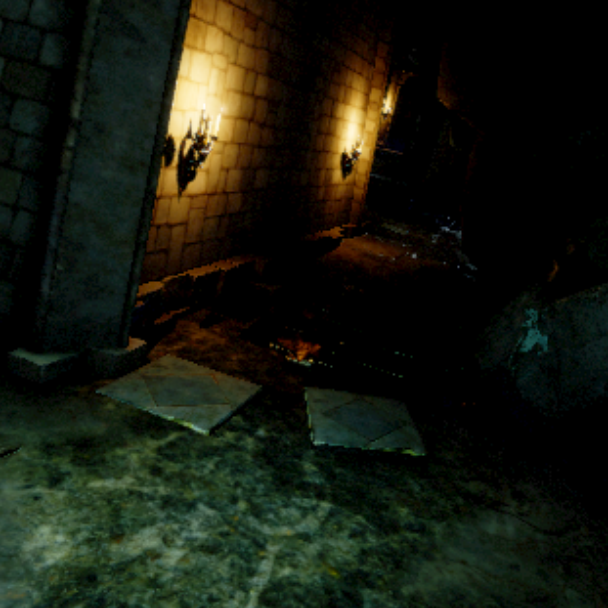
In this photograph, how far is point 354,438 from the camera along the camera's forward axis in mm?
6009

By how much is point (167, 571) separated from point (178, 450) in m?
1.32

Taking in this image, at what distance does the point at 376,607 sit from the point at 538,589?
144cm

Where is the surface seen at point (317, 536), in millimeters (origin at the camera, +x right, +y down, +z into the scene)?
(158, 1612, 4713)

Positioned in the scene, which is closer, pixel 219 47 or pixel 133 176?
pixel 133 176

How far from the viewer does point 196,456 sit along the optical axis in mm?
5350

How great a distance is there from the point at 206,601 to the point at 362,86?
11289mm

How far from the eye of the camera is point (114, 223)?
20.0ft

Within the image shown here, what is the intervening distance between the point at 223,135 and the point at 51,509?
16.7 feet

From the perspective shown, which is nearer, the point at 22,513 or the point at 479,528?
the point at 22,513

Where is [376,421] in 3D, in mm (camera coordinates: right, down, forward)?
(787, 1145, 6423)

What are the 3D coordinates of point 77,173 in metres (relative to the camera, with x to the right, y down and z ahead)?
(-1.90, -1.18, 5.83)

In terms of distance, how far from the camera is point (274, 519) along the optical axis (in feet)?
15.7

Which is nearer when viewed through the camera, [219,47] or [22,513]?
[22,513]

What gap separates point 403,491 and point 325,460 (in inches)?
28.9

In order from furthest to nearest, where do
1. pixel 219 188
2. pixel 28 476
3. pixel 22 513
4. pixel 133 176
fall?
pixel 219 188
pixel 133 176
pixel 28 476
pixel 22 513

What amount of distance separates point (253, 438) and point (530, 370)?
3016 mm

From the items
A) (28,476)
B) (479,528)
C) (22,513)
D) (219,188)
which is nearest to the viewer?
(22,513)

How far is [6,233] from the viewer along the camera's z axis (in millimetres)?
6356

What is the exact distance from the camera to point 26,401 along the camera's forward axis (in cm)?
567

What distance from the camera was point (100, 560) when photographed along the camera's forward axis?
415 cm

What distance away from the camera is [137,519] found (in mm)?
4538

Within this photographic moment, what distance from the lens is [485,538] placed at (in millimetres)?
5229
